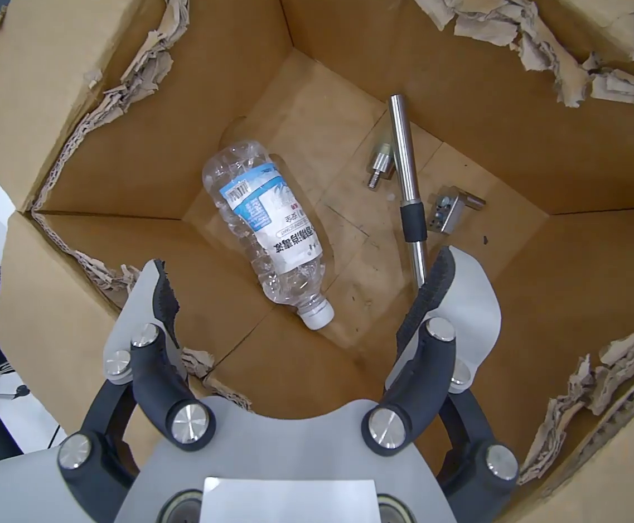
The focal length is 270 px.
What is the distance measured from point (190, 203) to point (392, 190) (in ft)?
0.700

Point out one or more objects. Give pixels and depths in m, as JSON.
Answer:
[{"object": "threaded stud", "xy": [379, 163], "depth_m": 0.243}, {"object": "metal bracket", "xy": [449, 209], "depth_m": 0.237}, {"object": "cardboard box", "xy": [124, 139], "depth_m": 0.168}]

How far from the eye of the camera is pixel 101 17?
0.395ft

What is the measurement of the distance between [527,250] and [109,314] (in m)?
0.326

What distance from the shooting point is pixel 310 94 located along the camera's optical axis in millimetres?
254

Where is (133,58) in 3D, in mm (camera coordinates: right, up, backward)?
(-109, 120, -138)

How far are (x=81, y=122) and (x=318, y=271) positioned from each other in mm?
200

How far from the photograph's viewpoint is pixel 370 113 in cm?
25.0

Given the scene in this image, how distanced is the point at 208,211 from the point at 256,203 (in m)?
0.096

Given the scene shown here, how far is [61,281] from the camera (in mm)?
138

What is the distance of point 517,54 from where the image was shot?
130 mm

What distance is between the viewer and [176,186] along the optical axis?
0.244 m

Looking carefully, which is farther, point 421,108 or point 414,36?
point 421,108

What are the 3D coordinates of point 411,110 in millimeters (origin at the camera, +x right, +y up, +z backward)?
(84, 135, -232)

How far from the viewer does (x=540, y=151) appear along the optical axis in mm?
184

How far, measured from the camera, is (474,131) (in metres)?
0.207

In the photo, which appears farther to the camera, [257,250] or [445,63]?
[257,250]

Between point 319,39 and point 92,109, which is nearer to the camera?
point 92,109
